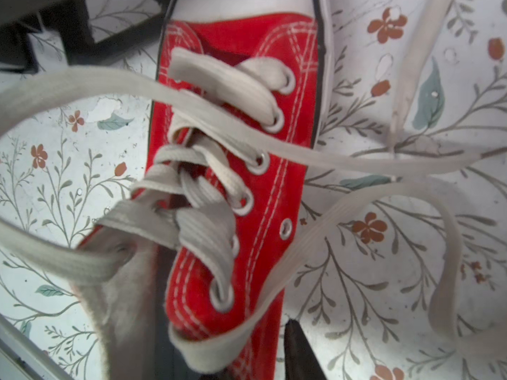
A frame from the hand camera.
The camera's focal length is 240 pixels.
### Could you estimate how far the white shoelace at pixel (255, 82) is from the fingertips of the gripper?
8.9 cm

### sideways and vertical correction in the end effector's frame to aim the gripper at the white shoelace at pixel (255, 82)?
left 0.3 cm, up 8.4 cm

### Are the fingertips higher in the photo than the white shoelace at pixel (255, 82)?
no

